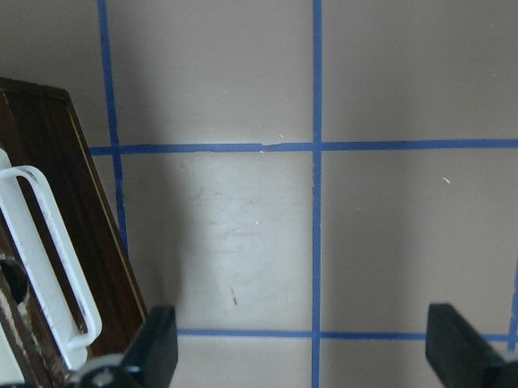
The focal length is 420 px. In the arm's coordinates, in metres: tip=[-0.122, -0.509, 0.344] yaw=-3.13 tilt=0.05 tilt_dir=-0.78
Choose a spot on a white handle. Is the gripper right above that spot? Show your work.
White handle: at (2, 174)
Going straight down, the gripper lands at: (296, 196)
Gap right in the image: about -0.236 m
Gap up in the image: about 0.043 m
Image right, in the arm's axes = (cos(yaw), sin(yaw)) = (cos(-3.13), sin(-3.13)) = (-1.000, -0.012)
Image up, in the arm's axes = (-sin(yaw), cos(yaw)) = (0.012, -1.000)
Move = gap right * image right + gap up * image up = -0.236 * (-1.000, -0.012) + 0.043 * (0.012, -1.000) = (0.237, -0.040) m
Goal = tip + move = (-0.122, -0.509) + (0.237, -0.040) = (0.115, -0.549) m
Length of the move = sqrt(0.237^2 + (-0.040)^2) = 0.240 m
Lined up (within 0.02 m)? 0.240 >= 0.02, so no
